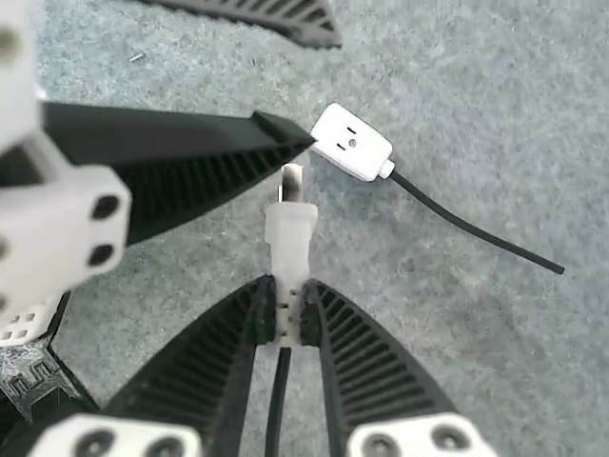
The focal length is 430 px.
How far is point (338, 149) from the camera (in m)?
0.28
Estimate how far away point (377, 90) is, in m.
0.30
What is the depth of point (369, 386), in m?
0.09
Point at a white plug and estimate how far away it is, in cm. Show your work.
Location: (347, 142)
Edges: (318, 121), (391, 171)
Size in pixels = sqrt((391 - 318)^2 + (171 - 121)^2) = 88 px
Actual size: about 5.8 cm
Depth = focal length * actual size / size in pixels = 430 * 5.8 / 88 = 28.3 cm
